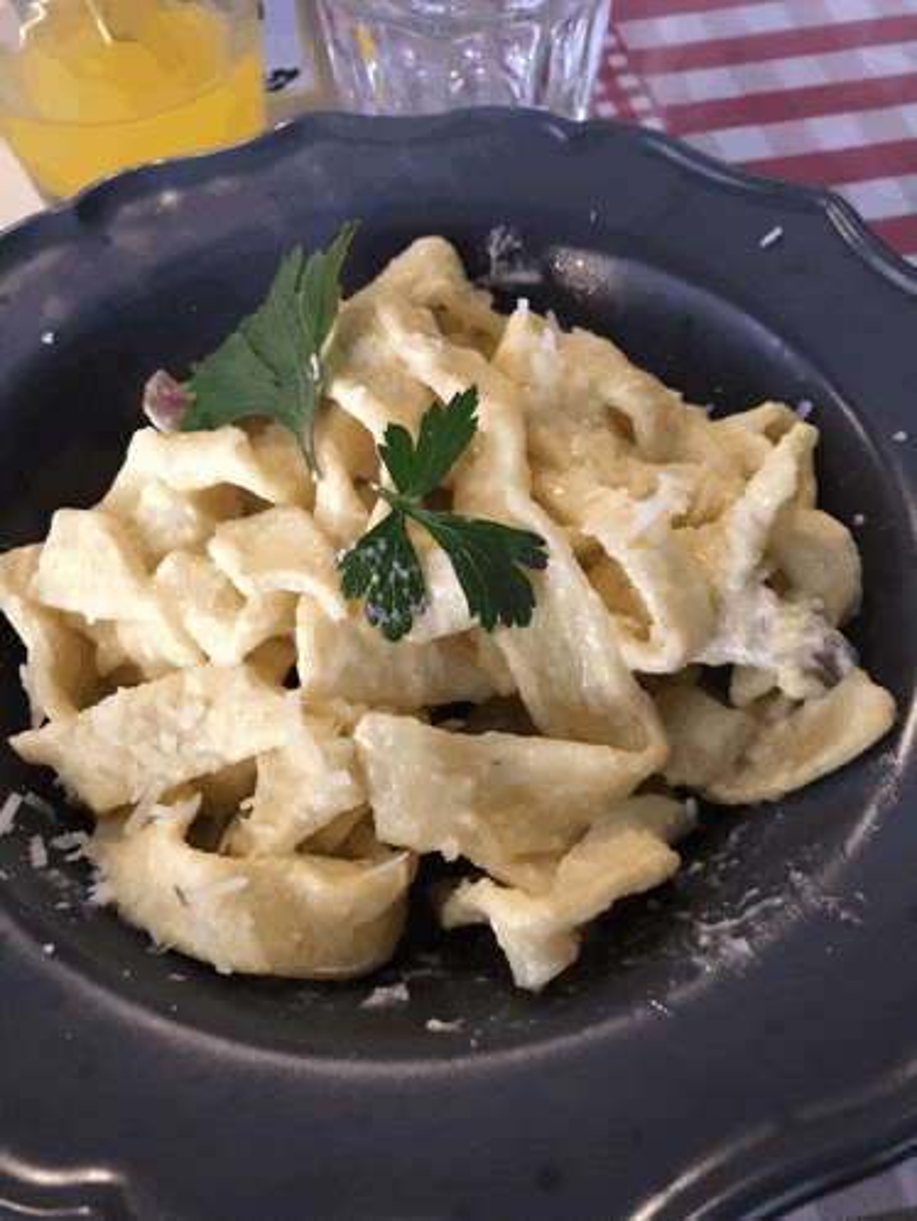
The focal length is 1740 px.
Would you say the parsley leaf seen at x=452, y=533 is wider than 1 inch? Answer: Yes
